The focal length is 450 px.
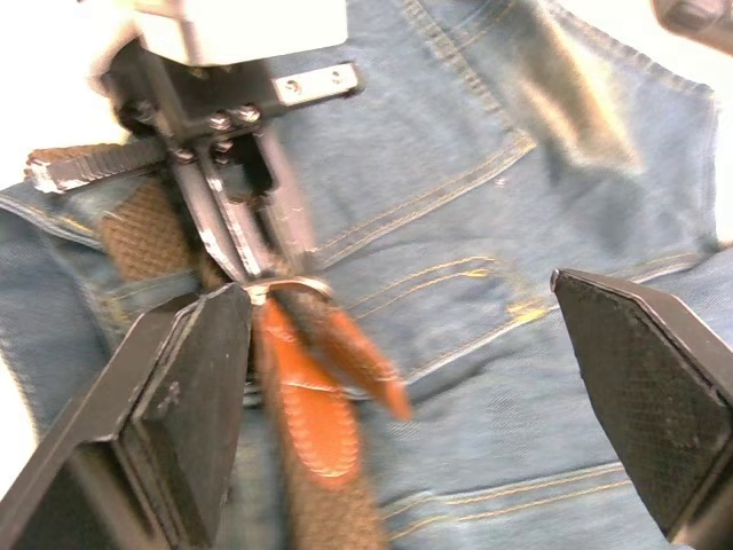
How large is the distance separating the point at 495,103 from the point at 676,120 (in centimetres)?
16.7

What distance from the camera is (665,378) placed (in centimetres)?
6.7

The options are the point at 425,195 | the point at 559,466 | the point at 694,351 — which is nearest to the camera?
the point at 694,351

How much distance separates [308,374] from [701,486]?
11.3 cm

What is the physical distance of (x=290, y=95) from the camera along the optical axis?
0.525 ft

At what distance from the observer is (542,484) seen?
0.189m

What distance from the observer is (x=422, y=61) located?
284mm

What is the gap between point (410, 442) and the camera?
7.16 inches

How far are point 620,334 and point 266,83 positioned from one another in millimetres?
131

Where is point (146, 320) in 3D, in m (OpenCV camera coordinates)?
(-0.036, 0.008, 0.073)

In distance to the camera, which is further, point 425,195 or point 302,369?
point 425,195

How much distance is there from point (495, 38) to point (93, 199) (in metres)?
0.258

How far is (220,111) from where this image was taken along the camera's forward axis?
143 millimetres

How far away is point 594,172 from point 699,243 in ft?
0.251

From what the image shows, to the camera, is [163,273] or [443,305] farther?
[443,305]

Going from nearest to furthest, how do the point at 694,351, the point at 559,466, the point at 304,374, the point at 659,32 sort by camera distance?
the point at 694,351
the point at 304,374
the point at 559,466
the point at 659,32

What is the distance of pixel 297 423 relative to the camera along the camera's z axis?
0.142 m

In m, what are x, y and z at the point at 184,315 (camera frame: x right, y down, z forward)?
(-0.030, 0.007, 0.074)

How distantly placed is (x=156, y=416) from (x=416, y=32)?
29.6cm

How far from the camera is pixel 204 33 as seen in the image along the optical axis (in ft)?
0.324

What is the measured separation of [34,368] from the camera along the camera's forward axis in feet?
0.551

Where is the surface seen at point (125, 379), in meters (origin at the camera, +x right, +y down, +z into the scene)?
(-0.033, 0.015, 0.062)

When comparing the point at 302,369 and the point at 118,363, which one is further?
the point at 302,369
